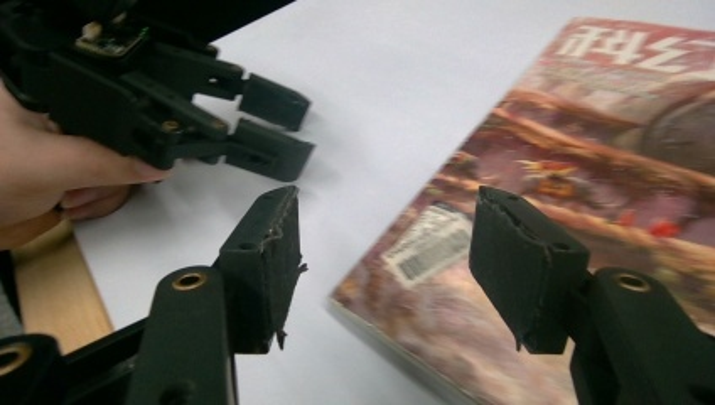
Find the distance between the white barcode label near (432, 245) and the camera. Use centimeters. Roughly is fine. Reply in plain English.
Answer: The distance from the camera to the white barcode label near (432, 245) is 15 centimeters.
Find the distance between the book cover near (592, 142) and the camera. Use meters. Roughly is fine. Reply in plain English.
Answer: From the lens, the book cover near (592, 142) is about 0.18 meters away.
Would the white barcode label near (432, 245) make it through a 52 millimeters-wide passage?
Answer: Yep
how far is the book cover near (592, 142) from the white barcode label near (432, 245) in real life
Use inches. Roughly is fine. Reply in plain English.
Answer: The Euclidean distance from the white barcode label near (432, 245) to the book cover near (592, 142) measures 4 inches.
